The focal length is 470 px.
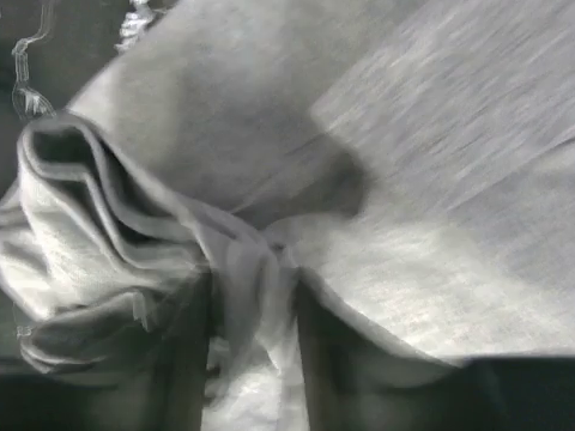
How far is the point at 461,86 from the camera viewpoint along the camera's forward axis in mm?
144

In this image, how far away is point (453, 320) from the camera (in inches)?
7.60

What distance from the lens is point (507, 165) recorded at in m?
0.153

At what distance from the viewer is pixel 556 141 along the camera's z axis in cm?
14.6

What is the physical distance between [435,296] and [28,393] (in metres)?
0.178

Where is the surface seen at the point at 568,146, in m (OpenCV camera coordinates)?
(0.087, -0.021, 0.150)

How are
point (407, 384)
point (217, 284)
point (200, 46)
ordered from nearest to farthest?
1. point (407, 384)
2. point (217, 284)
3. point (200, 46)

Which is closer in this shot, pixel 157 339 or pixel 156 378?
pixel 156 378

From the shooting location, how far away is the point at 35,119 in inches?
8.39

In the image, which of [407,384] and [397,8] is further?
[397,8]

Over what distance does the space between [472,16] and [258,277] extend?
0.327ft

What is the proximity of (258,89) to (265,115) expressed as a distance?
0.034 feet

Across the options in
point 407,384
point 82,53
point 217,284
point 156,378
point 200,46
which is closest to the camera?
point 407,384

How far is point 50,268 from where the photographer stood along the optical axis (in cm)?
16.4

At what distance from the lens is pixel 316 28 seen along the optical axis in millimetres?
155

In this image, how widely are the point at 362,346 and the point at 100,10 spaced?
0.164 meters

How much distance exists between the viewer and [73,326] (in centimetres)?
16.9

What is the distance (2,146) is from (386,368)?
23.1 cm

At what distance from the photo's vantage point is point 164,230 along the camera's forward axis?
14.9cm

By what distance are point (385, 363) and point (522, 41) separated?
0.106 m

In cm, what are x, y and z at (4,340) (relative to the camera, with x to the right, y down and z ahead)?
(-20.3, 9.0, 32.1)

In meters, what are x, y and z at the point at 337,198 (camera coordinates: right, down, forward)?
(0.019, -0.007, 0.182)

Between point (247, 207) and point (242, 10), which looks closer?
point (242, 10)
